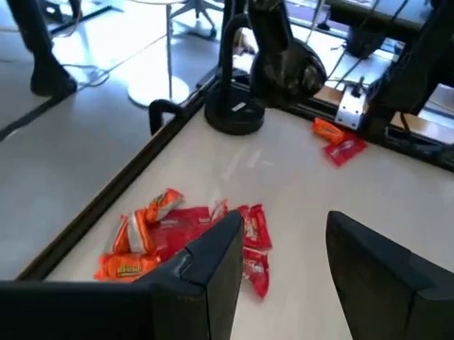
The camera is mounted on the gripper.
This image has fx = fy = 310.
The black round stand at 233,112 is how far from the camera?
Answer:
approx. 62.7 centimeters
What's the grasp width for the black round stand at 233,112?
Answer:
approx. 12.0 centimeters
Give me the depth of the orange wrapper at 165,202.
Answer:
approx. 45.9 centimeters
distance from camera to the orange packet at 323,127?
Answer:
approx. 65.2 centimeters
